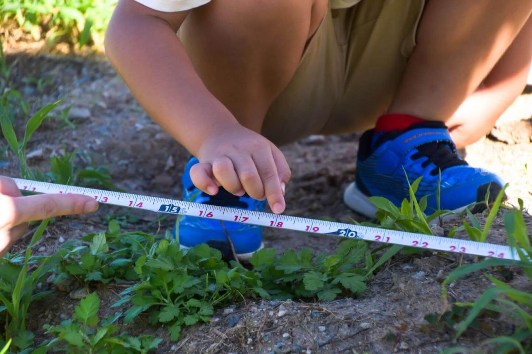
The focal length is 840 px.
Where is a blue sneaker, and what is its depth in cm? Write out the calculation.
Location: (417, 163)
Edges: (358, 166), (502, 180)
Apparent size = sqrt((502 - 358)^2 + (180 - 166)^2) = 145 px
True size: about 12.3 cm
Distance from the camera = focal length * true size / apparent size = 840 * 12.3 / 145 = 71.3 cm
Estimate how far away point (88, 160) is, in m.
0.84
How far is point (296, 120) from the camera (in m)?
0.79
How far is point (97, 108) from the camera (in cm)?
94.4
